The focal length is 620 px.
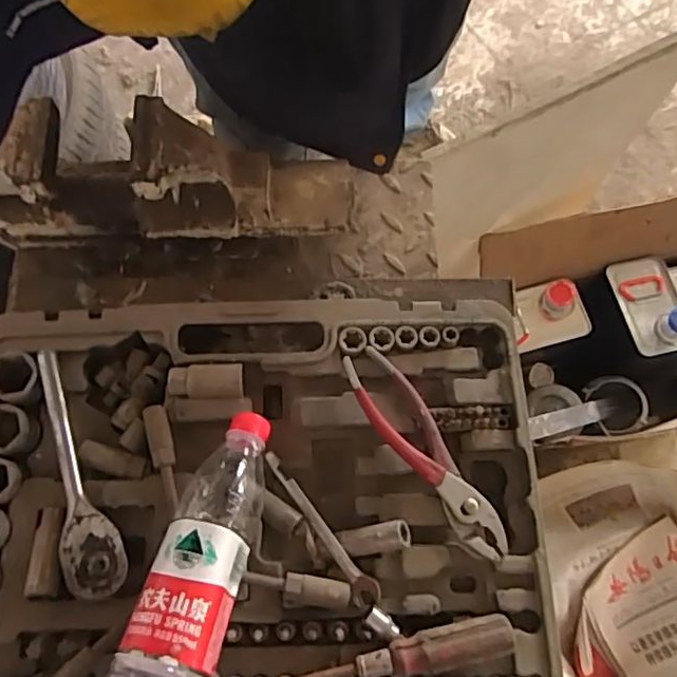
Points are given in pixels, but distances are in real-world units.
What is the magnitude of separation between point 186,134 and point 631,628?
0.912 meters

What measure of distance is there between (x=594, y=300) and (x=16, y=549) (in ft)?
3.038

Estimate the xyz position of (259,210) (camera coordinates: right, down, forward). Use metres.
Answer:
(-0.072, -0.116, 0.562)

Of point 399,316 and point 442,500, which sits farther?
point 399,316

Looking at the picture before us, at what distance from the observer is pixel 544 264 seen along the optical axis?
1053mm

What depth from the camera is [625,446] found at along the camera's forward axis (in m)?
1.338

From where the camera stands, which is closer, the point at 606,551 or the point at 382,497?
the point at 382,497

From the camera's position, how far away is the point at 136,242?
59.1 centimetres

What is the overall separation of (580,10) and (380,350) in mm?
1649

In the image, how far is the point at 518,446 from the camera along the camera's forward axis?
51.8 centimetres

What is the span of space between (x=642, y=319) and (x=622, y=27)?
109.4 centimetres

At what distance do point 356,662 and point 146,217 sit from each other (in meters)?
0.403

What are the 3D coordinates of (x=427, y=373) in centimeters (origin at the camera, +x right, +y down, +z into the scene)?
(7.8, 3.1, 54.7)

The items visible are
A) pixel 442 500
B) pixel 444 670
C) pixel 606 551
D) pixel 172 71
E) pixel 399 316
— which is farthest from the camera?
pixel 172 71

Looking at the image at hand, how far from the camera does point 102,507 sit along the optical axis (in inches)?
19.35

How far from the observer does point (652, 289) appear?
107.9 centimetres

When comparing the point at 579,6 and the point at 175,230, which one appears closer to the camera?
the point at 175,230

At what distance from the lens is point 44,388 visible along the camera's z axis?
0.512 m

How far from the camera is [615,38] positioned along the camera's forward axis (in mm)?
1709

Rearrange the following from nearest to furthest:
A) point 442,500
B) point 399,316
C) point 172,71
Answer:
point 442,500, point 399,316, point 172,71

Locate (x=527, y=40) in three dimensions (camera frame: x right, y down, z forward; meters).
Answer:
(0.508, -0.801, 1.670)

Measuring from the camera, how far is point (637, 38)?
1.723 meters

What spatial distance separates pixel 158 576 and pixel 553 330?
2.766 feet
